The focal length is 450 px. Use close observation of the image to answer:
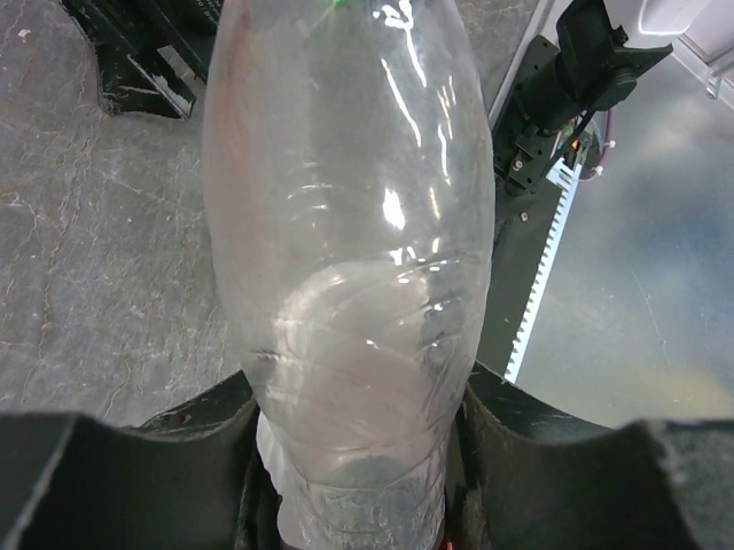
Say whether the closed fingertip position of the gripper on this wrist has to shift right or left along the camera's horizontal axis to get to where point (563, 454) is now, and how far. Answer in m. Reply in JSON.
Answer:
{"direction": "right", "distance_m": 0.022}

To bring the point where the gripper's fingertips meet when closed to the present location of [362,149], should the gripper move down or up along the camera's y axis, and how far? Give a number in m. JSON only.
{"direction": "up", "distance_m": 0.042}

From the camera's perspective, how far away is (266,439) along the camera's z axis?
87 millimetres

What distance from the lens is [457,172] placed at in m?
0.085

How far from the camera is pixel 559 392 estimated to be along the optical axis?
43.1cm

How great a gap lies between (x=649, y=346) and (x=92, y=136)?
56.5 centimetres

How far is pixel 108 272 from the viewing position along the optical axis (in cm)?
31.0

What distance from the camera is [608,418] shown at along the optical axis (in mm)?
447

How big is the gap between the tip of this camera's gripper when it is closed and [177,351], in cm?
21.8

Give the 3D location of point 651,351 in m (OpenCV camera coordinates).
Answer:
(0.306, 0.082, 0.490)

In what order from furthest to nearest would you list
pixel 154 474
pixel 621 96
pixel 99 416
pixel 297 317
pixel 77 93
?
pixel 621 96, pixel 77 93, pixel 99 416, pixel 297 317, pixel 154 474

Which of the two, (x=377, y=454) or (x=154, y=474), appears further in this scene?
(x=377, y=454)

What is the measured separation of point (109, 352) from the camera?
0.300 metres

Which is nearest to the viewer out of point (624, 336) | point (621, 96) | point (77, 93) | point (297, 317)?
point (297, 317)

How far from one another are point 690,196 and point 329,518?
666mm

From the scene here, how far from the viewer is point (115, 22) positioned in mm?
236

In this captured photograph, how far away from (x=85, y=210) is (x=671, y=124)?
0.684 m

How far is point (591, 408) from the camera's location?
0.441 meters

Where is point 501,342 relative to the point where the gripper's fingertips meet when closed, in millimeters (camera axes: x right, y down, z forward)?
(121, 41, 267)

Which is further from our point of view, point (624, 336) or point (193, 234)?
point (624, 336)

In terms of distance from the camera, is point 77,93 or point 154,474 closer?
point 154,474

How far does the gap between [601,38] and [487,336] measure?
265 millimetres

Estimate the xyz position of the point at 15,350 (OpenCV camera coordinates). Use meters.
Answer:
(-0.227, 0.047, 0.281)

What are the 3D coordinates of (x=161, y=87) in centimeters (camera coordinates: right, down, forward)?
(-13.6, -12.1, 28.5)

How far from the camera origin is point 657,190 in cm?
55.4
